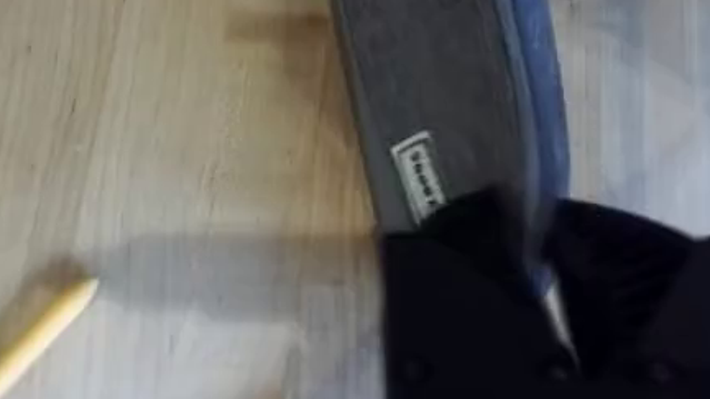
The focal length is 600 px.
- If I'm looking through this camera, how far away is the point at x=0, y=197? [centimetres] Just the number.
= 25
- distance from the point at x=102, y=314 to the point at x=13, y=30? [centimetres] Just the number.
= 13
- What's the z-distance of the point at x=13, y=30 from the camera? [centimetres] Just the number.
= 27
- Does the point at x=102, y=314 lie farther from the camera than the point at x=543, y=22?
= Yes.
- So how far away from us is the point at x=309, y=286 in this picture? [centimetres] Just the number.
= 26
